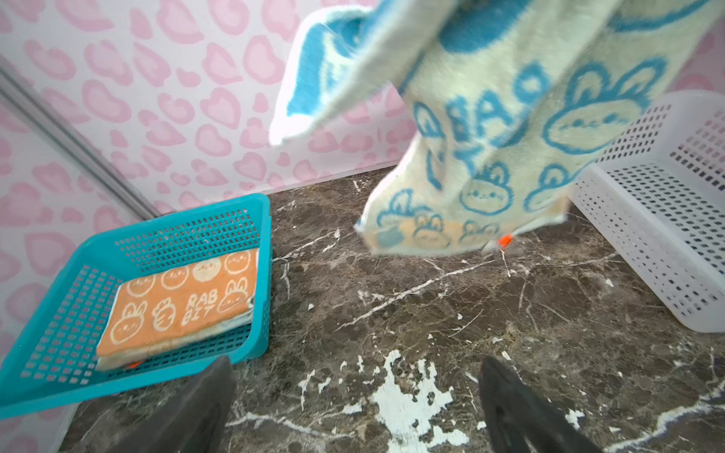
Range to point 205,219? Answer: 462 millimeters
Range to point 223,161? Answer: 576 millimeters
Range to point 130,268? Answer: 492 millimeters
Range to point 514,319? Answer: 357 millimeters
